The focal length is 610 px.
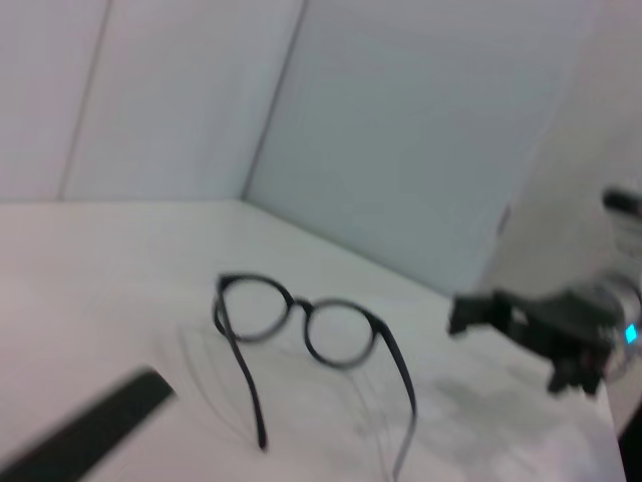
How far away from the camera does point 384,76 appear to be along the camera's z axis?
2.977ft

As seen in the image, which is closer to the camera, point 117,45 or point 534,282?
point 117,45

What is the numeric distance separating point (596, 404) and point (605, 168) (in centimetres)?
89.8

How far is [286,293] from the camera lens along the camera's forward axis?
0.490m

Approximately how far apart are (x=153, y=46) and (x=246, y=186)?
372 mm

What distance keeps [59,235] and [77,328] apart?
17.7 centimetres

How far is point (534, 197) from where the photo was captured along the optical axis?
4.437 ft

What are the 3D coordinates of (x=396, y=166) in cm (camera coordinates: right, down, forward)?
(12.3, -11.8, 92.0)

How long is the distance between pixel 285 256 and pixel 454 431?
0.365 meters

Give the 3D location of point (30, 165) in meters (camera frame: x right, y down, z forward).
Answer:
(-0.272, -0.076, 0.591)

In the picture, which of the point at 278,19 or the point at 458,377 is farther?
the point at 278,19

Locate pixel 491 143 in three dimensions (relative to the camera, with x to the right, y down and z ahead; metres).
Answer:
(0.249, -0.143, 0.868)

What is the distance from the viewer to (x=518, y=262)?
4.409 ft

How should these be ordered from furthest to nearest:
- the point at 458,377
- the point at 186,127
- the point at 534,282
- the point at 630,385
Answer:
the point at 630,385 > the point at 534,282 > the point at 186,127 > the point at 458,377

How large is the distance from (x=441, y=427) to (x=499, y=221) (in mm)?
469

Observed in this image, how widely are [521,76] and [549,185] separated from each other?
1.833 feet

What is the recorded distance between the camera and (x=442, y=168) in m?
0.896

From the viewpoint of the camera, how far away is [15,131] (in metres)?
0.557

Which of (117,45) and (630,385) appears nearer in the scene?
(117,45)

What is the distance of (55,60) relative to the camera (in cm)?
56.3

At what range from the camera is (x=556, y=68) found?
82.2cm

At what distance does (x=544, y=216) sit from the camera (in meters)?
1.359

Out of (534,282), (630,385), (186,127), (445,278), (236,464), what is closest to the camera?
(236,464)
